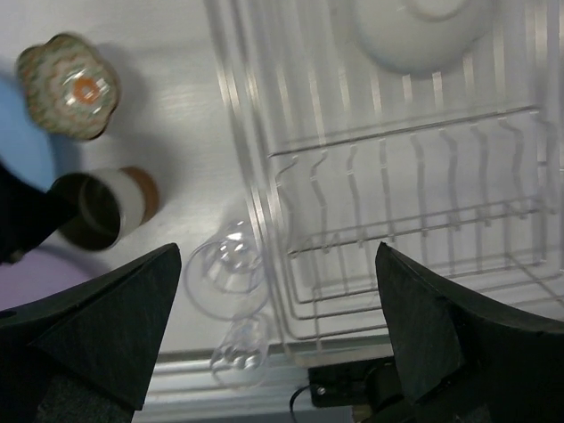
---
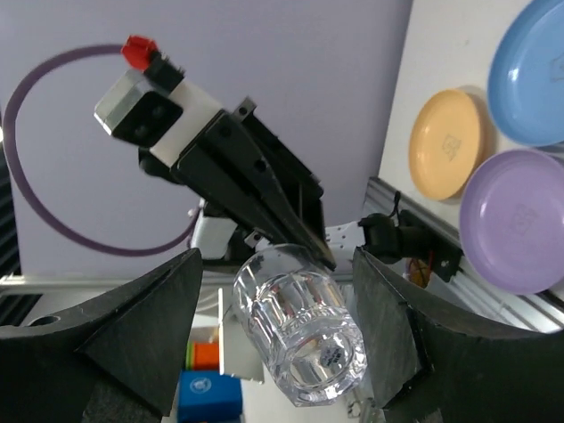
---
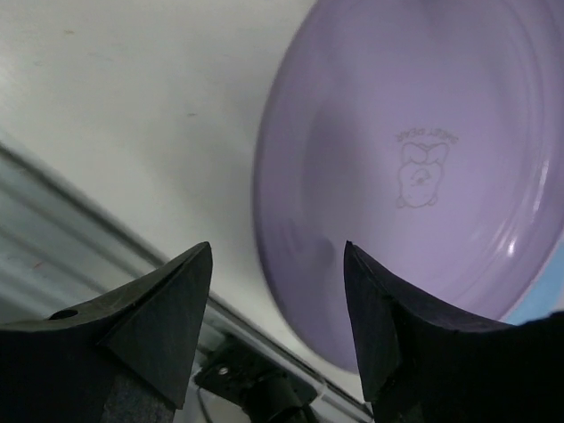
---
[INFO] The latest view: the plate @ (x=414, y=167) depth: 0.17 m
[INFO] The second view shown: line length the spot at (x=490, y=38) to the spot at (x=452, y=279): 0.40 m
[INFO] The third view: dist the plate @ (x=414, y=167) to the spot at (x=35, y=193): 0.28 m
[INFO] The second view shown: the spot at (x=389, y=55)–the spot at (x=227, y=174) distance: 0.76 m
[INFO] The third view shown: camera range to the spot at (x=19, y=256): 0.28 m
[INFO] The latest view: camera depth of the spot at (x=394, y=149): 0.16 m
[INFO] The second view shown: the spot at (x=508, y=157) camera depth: 0.49 m
